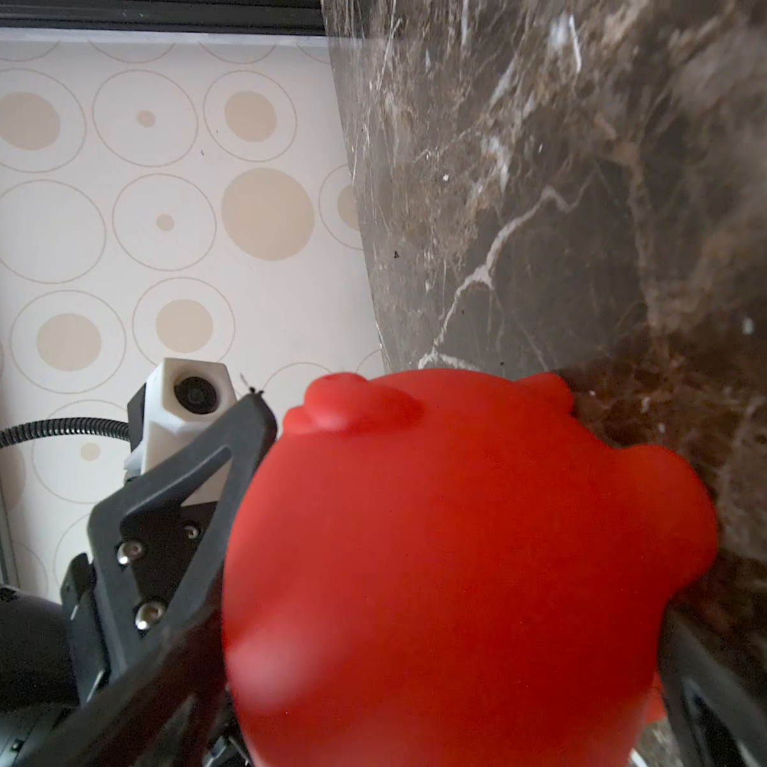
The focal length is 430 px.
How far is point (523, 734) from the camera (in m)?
0.075
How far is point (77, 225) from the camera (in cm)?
46.9
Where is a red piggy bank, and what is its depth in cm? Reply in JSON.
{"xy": [463, 555], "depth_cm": 7.8}
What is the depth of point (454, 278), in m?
0.216
